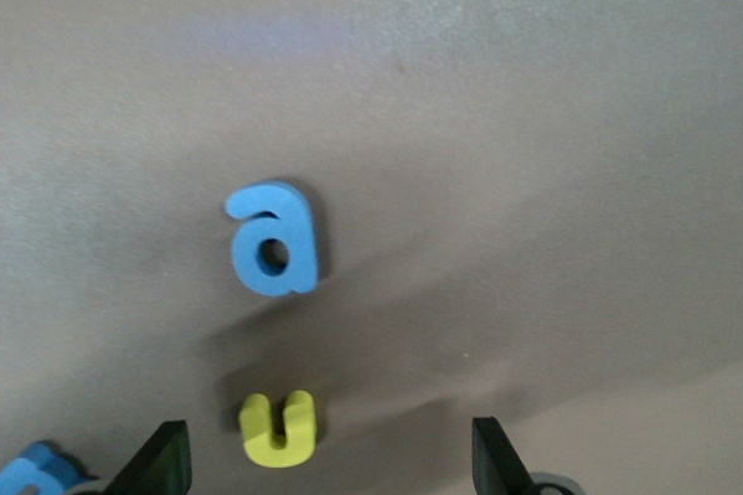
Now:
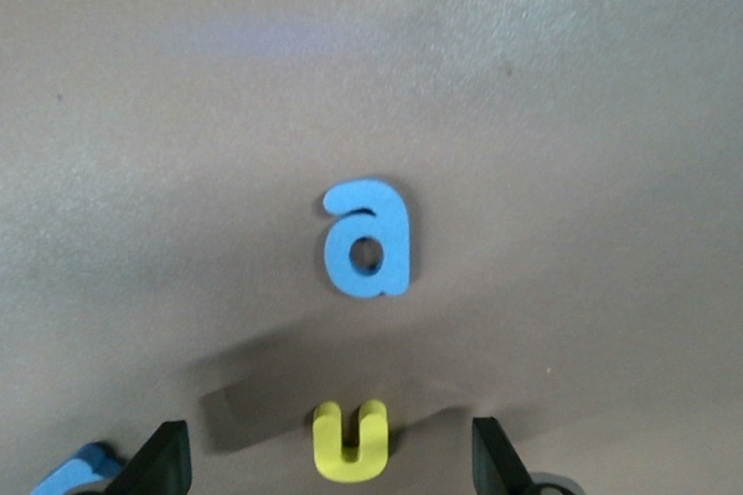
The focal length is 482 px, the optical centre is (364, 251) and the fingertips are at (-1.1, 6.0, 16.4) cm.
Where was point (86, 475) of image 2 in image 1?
[33, 473]
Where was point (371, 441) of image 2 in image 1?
[297, 428]
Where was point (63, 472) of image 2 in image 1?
[10, 470]
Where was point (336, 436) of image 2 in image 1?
[265, 425]
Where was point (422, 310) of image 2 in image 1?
[335, 305]
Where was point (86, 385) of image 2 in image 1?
[25, 388]
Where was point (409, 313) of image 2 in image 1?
[323, 307]
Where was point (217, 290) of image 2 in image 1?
[140, 294]
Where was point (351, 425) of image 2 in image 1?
[279, 414]
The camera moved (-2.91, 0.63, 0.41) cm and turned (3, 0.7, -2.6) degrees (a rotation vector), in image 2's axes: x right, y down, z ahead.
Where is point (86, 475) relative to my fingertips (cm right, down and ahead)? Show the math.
Match in image 1: (33, 473)
Lens distortion: small
With the camera's turn undone = (33, 473) rotated by (-3, -0.7, 2.6) degrees = (5, 490)
Shift in x = 5 - 86 = -81 px
Pixels from centre = 5 - 364 = -359 px
Depth = (focal length · move right - pixels from centre · move ahead) / shift = (482 · (-2.91) - (-359) · 0.41) / (-81) = (-1402.62 - (-147.19)) / (-81) = -1255.43 / (-81) = 15.5 cm
Right of the camera ≈ -9.1 cm
Down from the camera ≈ 7.3 cm
Offset = (right, down, depth) - fingertips = (-9.1, 7.3, 15.5) - (-1.1, 6.0, 16.4) = (-8.0, 1.3, -0.9) cm
Is that point where the fingertips would close? no
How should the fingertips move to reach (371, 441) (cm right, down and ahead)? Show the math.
Match in image 1: (297, 428)
Lens distortion: small
With the camera's turn undone = (297, 428) rotated by (-3, -0.7, 2.6) degrees = (281, 454)
Shift in x = 281 - 371 = -90 px
Pixels from centre = 281 - 364 = -83 px
Depth = (focal length · move right - pixels from centre · move ahead) / shift = (482 · (-2.91) - (-83) · 0.41) / (-90) = (-1402.62 - (-34.03)) / (-90) = -1368.59 / (-90) = 15.2 cm
Right of the camera = (x - centre x) · depth / focal length = (371 - 364) · 15.2 / 482 = 0.2 cm
Down from the camera = (y - centre y) · depth / focal length = (441 - 251) · 15.2 / 482 = 6.0 cm
Offset = (right, down, depth) - fingertips = (0.2, 6.0, 15.2) - (-1.1, 6.0, 16.4) = (1.3, 0.0, -1.2) cm
Is that point where the fingertips would close? yes
